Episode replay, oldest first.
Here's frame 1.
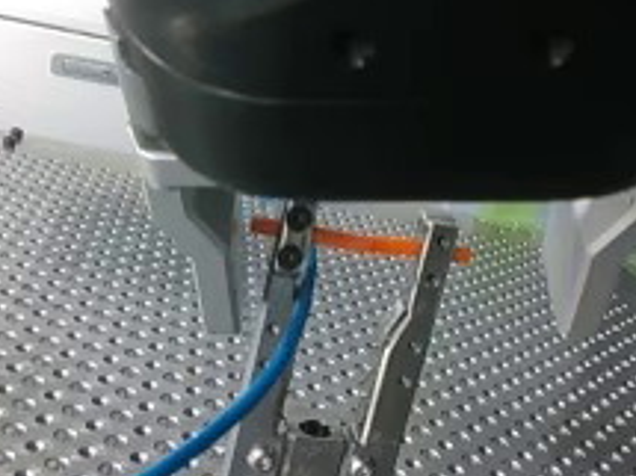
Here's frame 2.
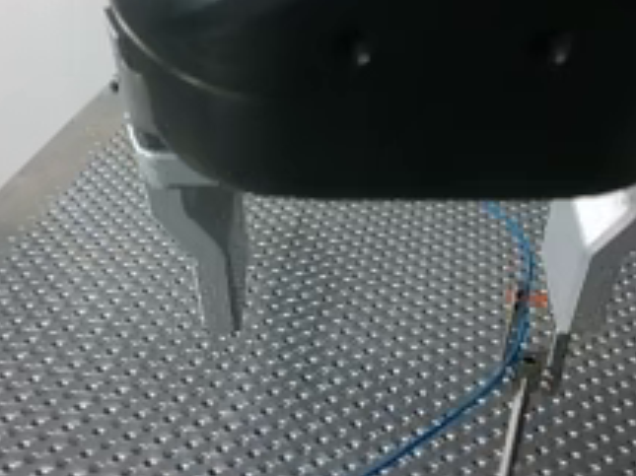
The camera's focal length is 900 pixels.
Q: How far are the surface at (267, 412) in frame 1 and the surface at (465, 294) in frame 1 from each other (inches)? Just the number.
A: 19
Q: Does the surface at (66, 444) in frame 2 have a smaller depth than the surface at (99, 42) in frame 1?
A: yes
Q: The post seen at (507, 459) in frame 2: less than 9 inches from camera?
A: no
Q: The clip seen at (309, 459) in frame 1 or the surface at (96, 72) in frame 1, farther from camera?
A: surface at (96, 72) in frame 1
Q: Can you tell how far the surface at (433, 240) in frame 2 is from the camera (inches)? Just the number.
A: 31
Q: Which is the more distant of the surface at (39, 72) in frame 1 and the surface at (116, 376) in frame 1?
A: surface at (39, 72) in frame 1
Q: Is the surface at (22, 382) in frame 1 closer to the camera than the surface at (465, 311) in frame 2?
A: yes
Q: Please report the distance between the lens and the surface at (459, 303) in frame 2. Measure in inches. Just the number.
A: 28
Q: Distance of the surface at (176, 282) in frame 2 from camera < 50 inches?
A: yes
